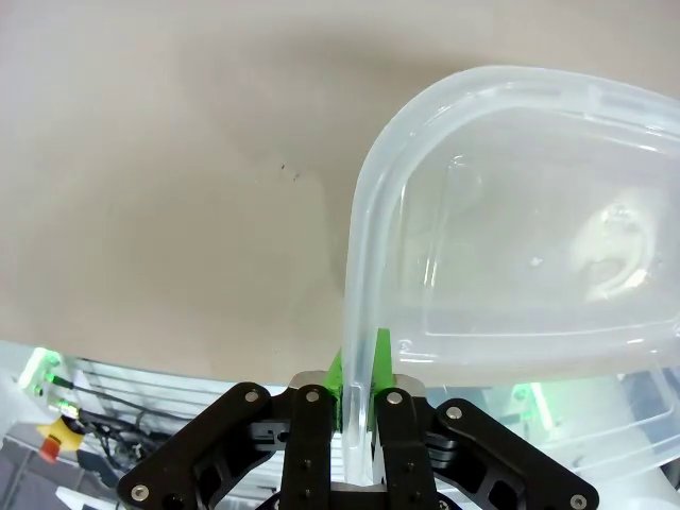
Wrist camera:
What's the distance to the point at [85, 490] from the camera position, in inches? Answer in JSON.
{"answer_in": 23}

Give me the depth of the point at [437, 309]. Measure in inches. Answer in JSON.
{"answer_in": 8}

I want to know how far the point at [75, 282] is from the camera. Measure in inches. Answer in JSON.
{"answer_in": 9}

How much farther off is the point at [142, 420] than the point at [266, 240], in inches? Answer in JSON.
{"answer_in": 12}

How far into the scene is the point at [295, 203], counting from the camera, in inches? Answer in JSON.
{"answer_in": 7}

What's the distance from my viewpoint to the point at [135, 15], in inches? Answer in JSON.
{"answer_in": 5}

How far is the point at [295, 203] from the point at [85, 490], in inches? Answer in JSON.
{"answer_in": 33}

